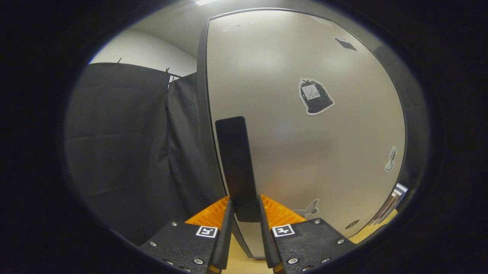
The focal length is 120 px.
Does a 5 cm opening suffice to grasp the long black vertical bar handle located at 231,128 across its width? True or false? -> true
Which is nearer to the camera, would you say: the butterfly located at 312,210 or the long black vertical bar handle located at 231,128? Reply in plain English. -> Measured from the camera, the closer of the butterfly located at 312,210 and the long black vertical bar handle located at 231,128 is the long black vertical bar handle.
What distance separates the butterfly located at 312,210 from the long black vertical bar handle located at 231,128? Answer in centimeters. A rough figure will do. Reply in plain English. -> The straight-line distance between the butterfly located at 312,210 and the long black vertical bar handle located at 231,128 is 18 cm.
